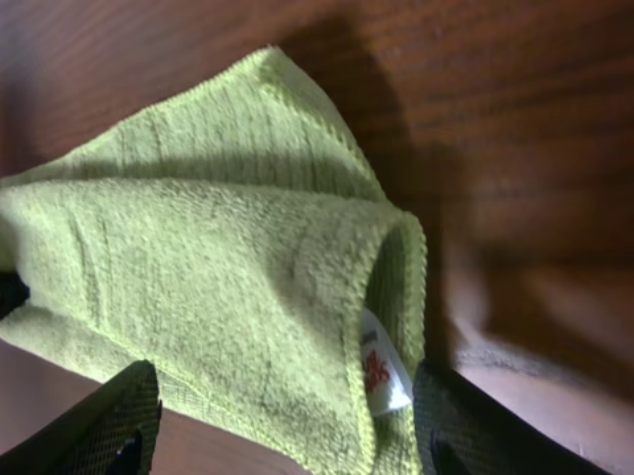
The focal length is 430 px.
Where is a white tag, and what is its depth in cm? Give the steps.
Position in the image: (387, 381)
Endpoints: (378, 319), (392, 410)
Size in the image = √((392 − 378)² + (410 − 319)²) = 92 px
Physical size ≈ 2.4 cm
Depth = focal length × physical size / size in the image = 430 × 2.4 / 92 = 11.2 cm
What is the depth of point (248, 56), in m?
0.141
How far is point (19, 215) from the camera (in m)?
0.239
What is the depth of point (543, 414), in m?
0.097
